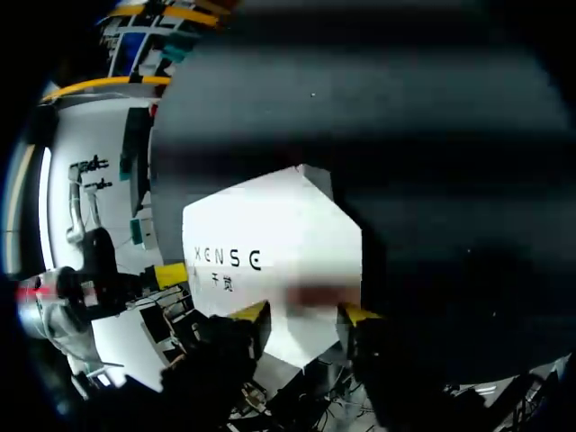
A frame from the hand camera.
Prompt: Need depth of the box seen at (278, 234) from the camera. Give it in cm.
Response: 12.9 centimetres

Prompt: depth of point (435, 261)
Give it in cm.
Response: 10.6 centimetres

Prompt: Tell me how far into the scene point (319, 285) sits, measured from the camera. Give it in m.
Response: 0.118 metres

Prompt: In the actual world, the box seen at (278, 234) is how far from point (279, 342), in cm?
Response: 9.5 centimetres

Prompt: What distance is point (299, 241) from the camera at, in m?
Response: 0.121 metres

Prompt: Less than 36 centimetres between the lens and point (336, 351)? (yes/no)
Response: yes

